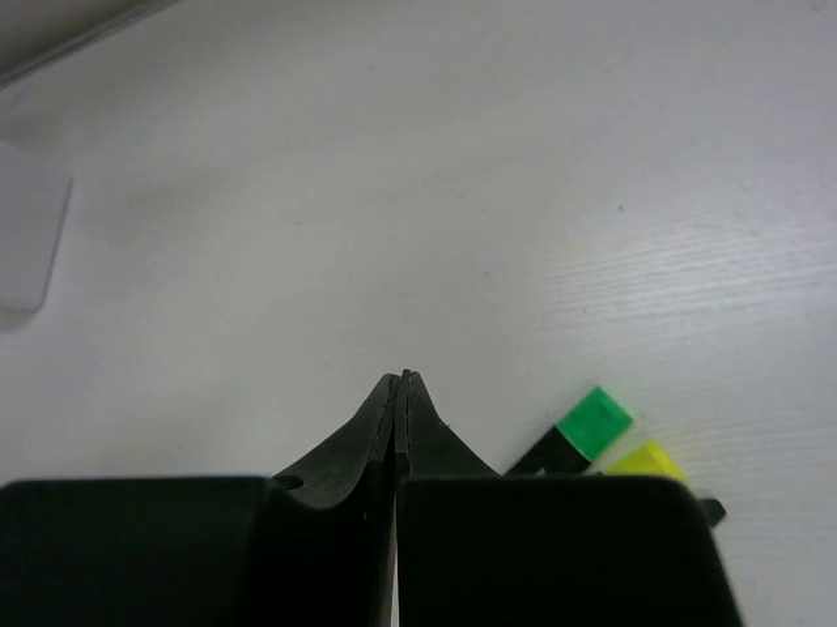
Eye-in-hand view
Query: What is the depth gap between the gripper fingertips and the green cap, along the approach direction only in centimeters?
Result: 5.0 centimetres
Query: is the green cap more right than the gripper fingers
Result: yes
